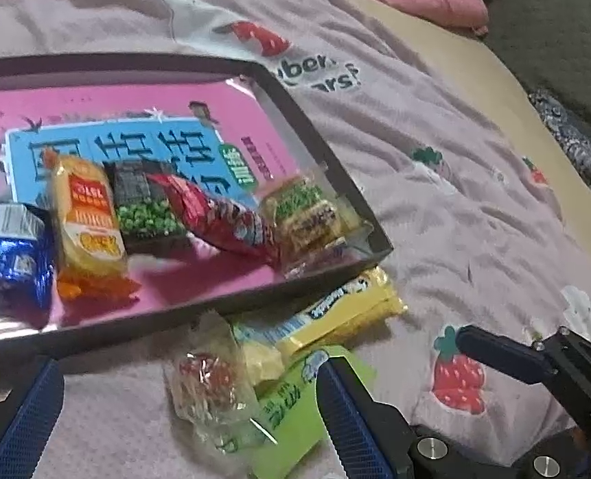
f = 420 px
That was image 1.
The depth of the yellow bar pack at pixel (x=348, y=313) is 25.5 centimeters.
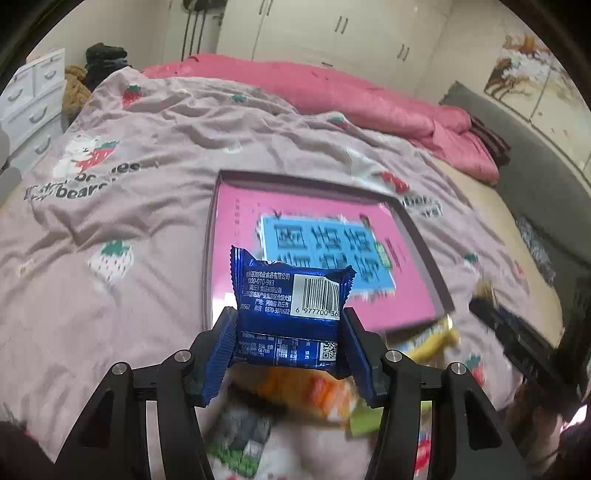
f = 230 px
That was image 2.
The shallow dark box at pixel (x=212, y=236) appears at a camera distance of 23.5 centimeters.
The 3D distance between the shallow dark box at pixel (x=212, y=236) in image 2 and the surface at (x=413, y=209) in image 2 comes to 36.8 centimeters.
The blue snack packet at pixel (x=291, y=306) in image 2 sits 10.6 centimeters from the camera.
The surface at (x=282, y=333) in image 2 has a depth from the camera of 10.5 centimeters.
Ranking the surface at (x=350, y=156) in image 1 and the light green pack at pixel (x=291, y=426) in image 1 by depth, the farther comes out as the surface at (x=350, y=156) in image 1.
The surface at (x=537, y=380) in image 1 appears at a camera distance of 19.5 centimeters.
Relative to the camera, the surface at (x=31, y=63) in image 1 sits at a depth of 26.0 centimeters.
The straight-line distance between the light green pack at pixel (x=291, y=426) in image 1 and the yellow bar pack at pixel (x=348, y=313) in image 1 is 8.4 centimeters.
